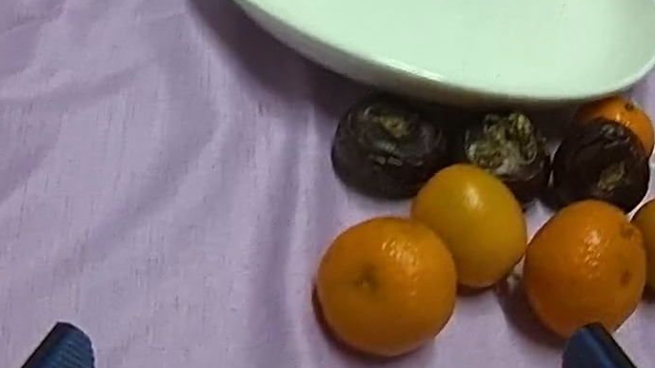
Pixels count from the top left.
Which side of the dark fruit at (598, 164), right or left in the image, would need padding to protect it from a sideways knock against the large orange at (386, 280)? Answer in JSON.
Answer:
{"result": "left"}
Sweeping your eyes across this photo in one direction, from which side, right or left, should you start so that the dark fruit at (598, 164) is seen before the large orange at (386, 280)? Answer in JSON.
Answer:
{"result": "right"}
